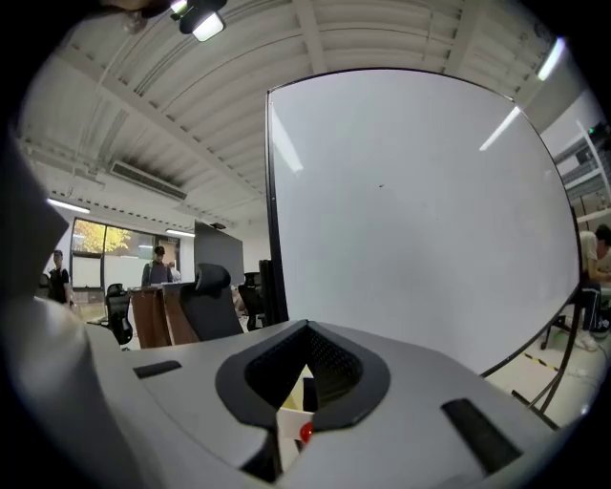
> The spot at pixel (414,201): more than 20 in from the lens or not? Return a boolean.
False
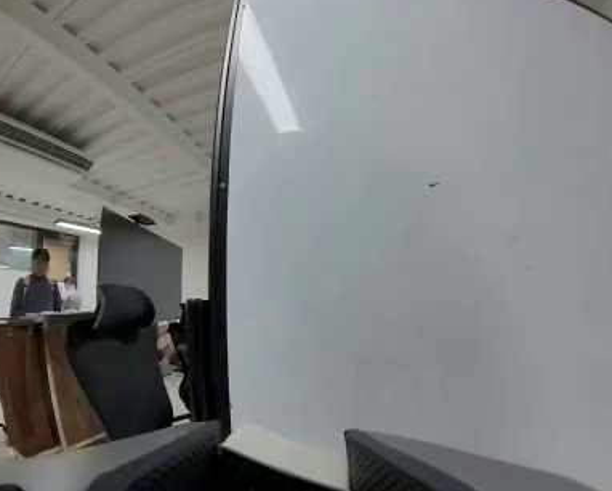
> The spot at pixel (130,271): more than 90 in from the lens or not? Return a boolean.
False
